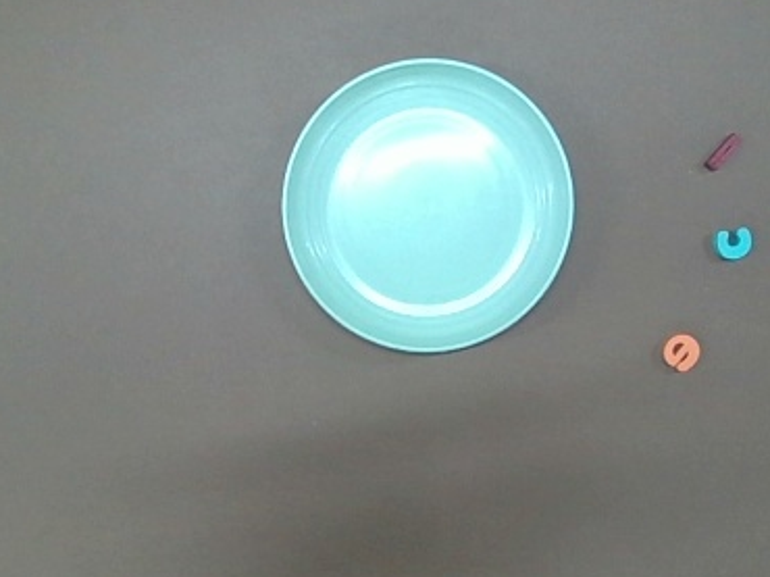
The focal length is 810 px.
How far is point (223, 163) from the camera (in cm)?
56.9
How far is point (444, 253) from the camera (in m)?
0.567
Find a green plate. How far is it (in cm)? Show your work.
Position in the image: (429, 201)
Edge pixels: (428, 59), (428, 350)
Span in pixels = 350 - 59 = 291 px
Real span: about 19.8 cm
Distance from the camera = focal length * real span / span in pixels = 810 * 19.8 / 291 = 55.1 cm
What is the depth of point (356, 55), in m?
0.562
